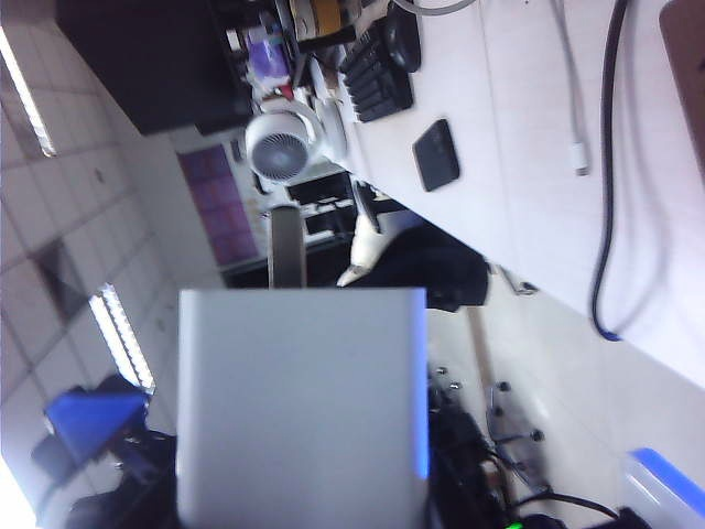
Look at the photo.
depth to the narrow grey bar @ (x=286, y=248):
11.2 cm.
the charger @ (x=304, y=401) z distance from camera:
8.4 cm.
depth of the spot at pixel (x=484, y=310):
301.2 cm.
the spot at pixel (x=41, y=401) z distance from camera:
316.4 cm.
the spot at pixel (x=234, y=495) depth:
8.4 cm.
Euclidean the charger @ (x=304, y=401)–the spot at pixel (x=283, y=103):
159.1 cm.
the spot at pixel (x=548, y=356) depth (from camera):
234.4 cm.
